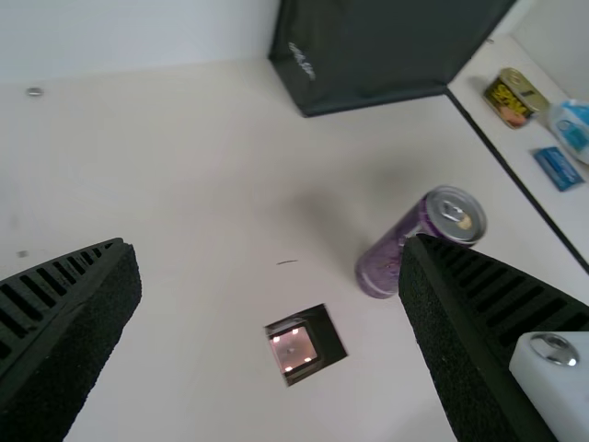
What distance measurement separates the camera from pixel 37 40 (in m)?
0.393

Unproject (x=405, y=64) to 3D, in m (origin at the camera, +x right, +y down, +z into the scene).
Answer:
(0.159, -0.216, 0.512)

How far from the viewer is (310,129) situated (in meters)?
0.504

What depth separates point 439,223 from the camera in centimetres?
28.0

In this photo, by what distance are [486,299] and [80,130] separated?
1.490 feet

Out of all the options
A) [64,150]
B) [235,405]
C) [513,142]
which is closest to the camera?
[235,405]

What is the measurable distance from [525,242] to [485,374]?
1.734 feet

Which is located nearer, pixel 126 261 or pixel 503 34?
pixel 126 261

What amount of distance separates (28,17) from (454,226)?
18.32 inches

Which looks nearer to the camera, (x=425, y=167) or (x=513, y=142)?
(x=425, y=167)

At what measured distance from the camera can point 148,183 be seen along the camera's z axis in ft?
1.316

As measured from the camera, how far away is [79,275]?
9.4 centimetres

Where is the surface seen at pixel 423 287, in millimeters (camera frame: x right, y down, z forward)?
(35, 20, 97)

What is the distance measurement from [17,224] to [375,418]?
1.295ft

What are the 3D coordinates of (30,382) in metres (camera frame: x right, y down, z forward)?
(-0.049, 0.031, 0.066)

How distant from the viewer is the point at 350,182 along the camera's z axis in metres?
0.476

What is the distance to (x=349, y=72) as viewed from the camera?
0.473m

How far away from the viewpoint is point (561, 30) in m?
0.719

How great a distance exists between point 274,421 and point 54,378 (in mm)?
293

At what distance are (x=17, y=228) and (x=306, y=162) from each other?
324mm

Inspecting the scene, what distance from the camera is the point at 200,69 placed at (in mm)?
504

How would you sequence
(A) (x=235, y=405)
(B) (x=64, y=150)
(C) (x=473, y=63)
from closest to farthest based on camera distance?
(A) (x=235, y=405), (B) (x=64, y=150), (C) (x=473, y=63)

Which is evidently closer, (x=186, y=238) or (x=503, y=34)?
(x=186, y=238)
